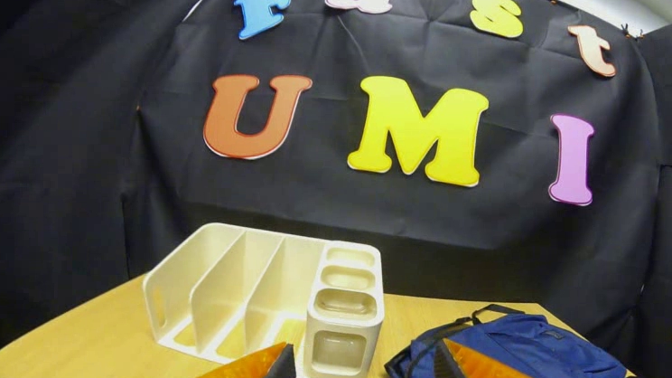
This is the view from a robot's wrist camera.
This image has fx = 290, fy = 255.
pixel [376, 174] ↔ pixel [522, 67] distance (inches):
21
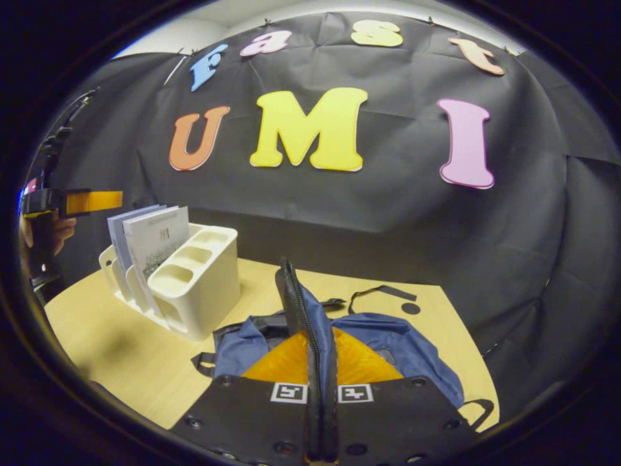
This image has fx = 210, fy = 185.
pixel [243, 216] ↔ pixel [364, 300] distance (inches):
20
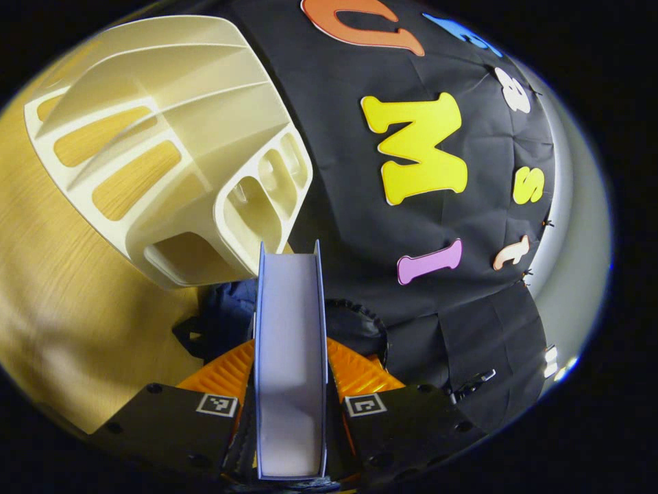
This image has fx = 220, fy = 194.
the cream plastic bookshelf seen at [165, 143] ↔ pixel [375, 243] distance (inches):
24
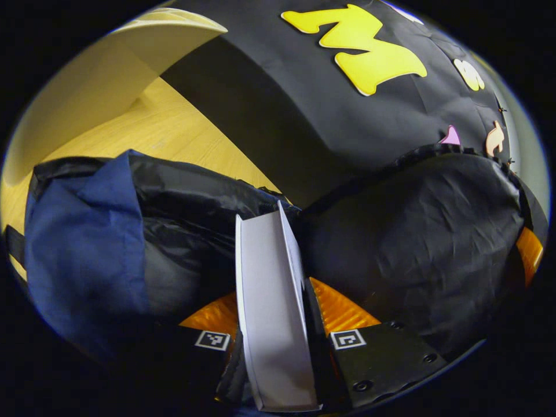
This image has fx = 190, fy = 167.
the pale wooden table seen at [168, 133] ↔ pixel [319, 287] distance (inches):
12
